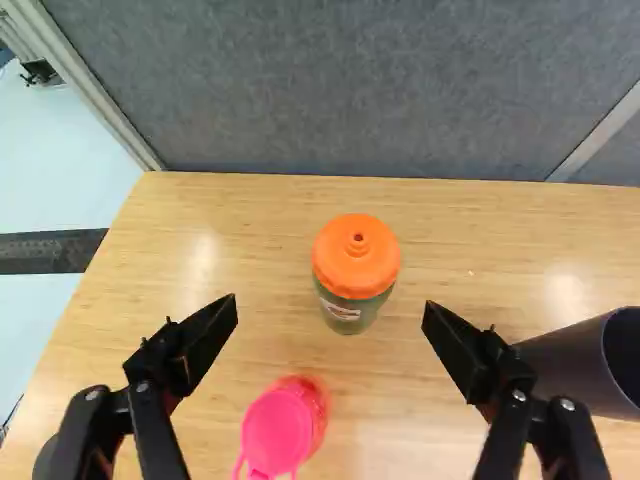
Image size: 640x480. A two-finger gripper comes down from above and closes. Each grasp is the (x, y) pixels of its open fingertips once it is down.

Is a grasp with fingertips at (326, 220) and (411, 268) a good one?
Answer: Yes

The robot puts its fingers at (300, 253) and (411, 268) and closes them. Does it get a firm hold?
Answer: Yes

